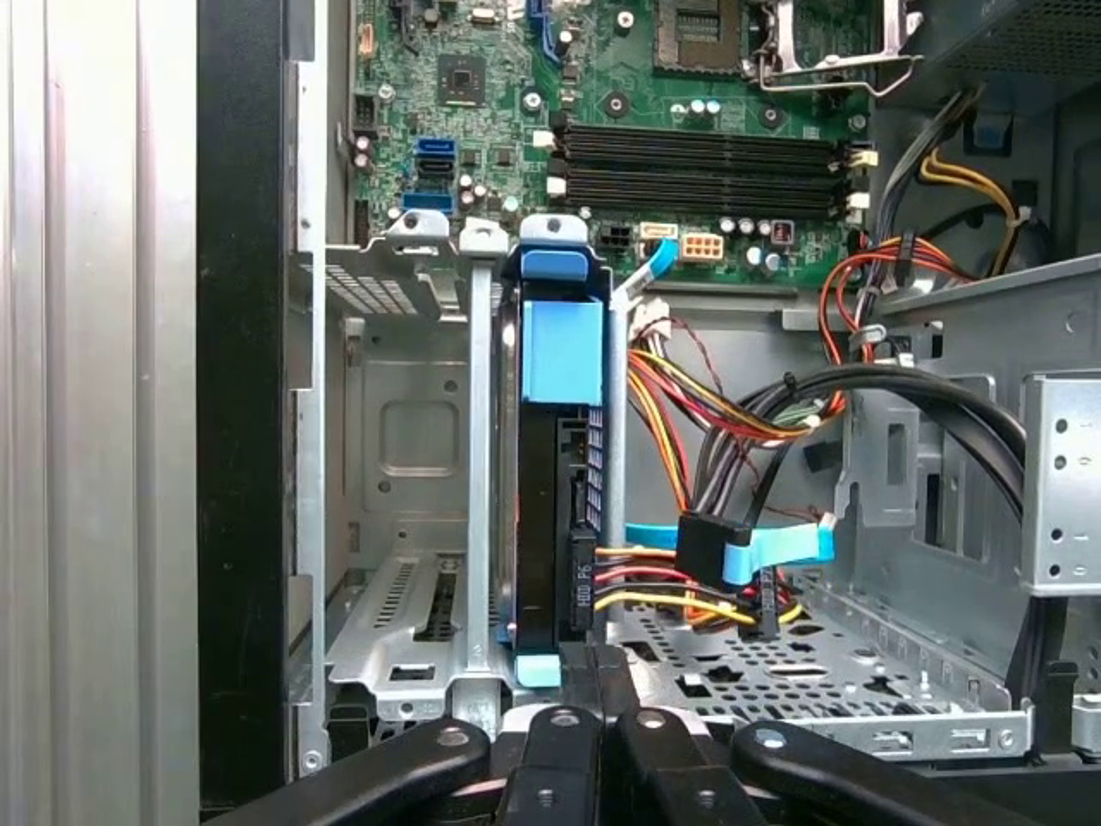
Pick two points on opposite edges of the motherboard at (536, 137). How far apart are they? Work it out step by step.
Actual span ≈ 23.9 cm
Endpoints: (352, 133), (860, 145)
Apparent span = √((860 − 352)² + (145 − 133)²) = 508 px
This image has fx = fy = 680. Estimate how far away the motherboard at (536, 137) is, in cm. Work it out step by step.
Distance = focal length × actual span / apparent span = 680 × 23.9 / 508 = 32.0 cm
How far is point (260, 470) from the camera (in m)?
0.155
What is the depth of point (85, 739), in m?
0.323
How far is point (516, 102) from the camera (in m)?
0.318
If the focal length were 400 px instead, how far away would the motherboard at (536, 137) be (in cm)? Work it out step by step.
Distance = focal length × actual span / apparent span = 400 × 23.9 / 508 = 18.8 cm
